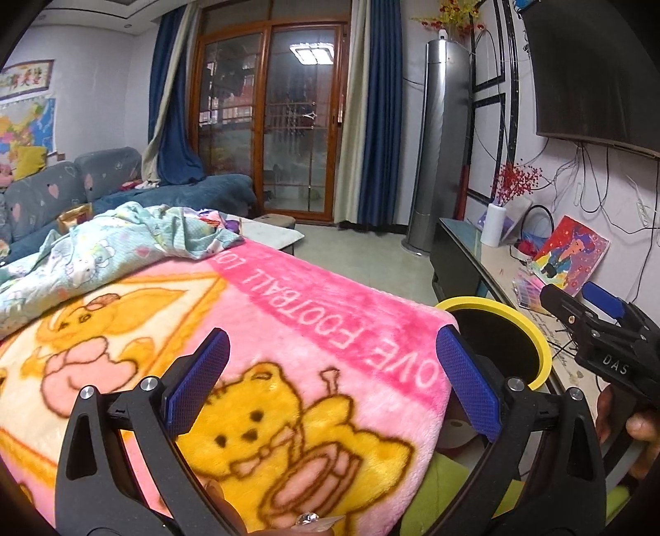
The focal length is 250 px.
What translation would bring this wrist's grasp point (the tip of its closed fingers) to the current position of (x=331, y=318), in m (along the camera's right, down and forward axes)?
(0.002, 0.044, 0.225)

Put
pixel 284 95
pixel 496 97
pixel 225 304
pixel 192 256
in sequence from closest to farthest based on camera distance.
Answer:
pixel 225 304, pixel 192 256, pixel 496 97, pixel 284 95

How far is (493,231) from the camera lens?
1.01 metres

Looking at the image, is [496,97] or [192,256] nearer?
[192,256]

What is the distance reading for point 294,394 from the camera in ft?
0.77

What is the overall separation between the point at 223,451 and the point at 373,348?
0.21 metres

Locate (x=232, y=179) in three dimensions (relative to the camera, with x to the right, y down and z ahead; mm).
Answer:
(-865, -740, 2068)

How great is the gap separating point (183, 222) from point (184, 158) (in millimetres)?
2277

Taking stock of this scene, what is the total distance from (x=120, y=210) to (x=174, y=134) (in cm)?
223.8

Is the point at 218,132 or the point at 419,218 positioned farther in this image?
the point at 218,132

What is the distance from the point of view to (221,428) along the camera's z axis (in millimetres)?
185

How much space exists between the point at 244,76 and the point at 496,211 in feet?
8.64

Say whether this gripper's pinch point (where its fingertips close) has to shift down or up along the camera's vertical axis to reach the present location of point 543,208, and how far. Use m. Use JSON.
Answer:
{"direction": "up", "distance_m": 0.292}

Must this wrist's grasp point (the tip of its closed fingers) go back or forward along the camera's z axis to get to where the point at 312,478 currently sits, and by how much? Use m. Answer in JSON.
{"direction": "forward", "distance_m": 0.021}

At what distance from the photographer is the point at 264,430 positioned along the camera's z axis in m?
0.19

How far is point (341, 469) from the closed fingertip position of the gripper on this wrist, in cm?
14.3

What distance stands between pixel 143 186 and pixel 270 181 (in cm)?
135.6

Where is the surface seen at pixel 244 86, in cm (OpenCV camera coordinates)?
(-89.5, -185.1, 209.9)

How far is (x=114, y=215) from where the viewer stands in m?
0.46

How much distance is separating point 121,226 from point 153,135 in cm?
228.9

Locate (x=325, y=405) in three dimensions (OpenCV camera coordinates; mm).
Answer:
(-5, 143, 224)

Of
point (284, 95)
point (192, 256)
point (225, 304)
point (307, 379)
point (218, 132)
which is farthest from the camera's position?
point (218, 132)

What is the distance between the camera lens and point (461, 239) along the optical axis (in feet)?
3.58

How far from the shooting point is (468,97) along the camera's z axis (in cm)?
149.0

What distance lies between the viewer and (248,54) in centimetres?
190.5

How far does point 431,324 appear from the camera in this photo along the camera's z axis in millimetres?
345
